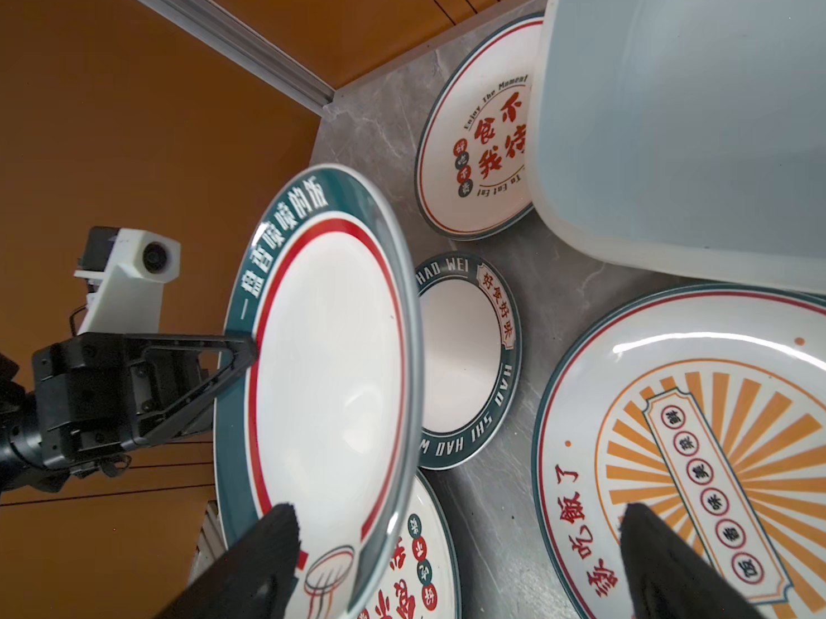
### I need the approach-axis distance from the fingertips to the HAO WEI plate at (750, 410). No need to be exact. Use a full sentence.
The remaining forward travel before the fingers are even with the HAO WEI plate at (750, 410) is 88mm.

### Do we move right or left to line up with the HAO WEI plate at (750, 410)? Use a full sentence.
Relative to my fingers, the HAO WEI plate at (750, 410) is on my right.

